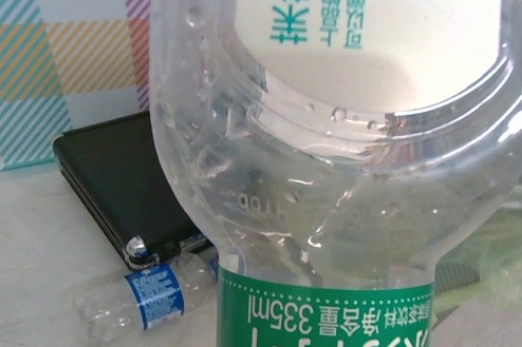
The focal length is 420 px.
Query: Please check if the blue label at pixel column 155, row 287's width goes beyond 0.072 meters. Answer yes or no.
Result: No.
